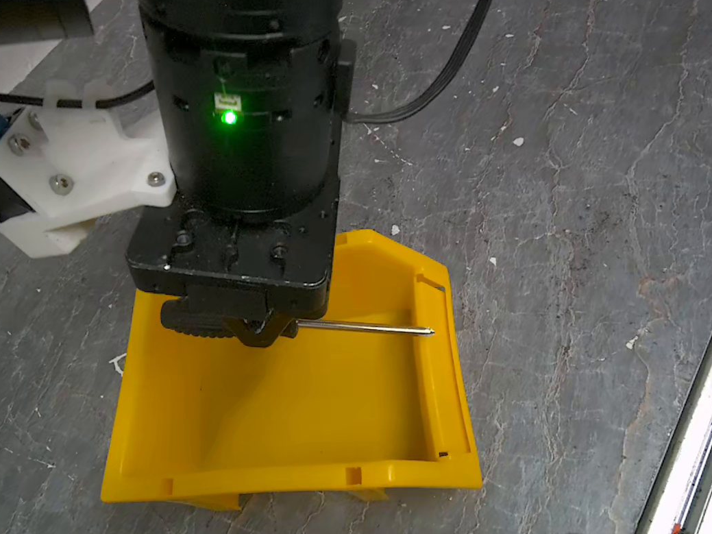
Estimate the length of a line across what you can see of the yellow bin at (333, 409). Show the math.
Physical size: about 19.4 cm
Edges: (120, 391), (458, 355)
Apparent size = sqrt((458 - 120)^2 + (391 - 355)^2) = 340 px
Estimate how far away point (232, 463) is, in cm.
29.8
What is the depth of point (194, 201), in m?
0.162
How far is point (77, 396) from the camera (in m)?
0.343
